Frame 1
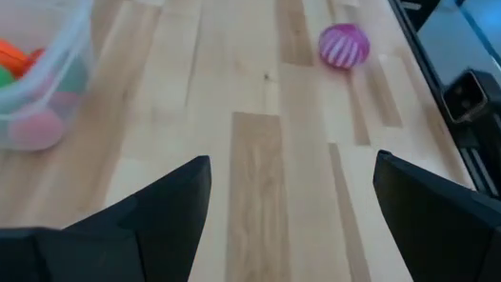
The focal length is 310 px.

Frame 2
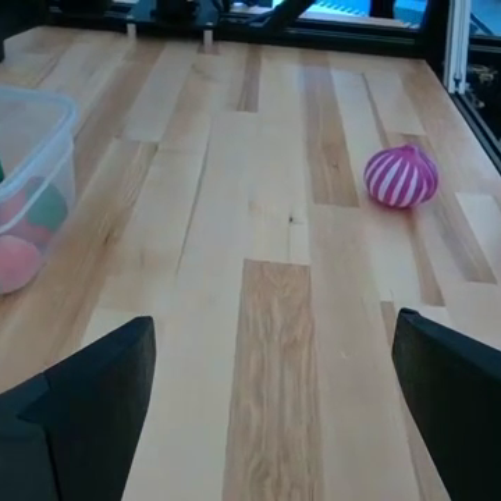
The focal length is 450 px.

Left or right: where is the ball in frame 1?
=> right
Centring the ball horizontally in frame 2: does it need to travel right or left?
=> left
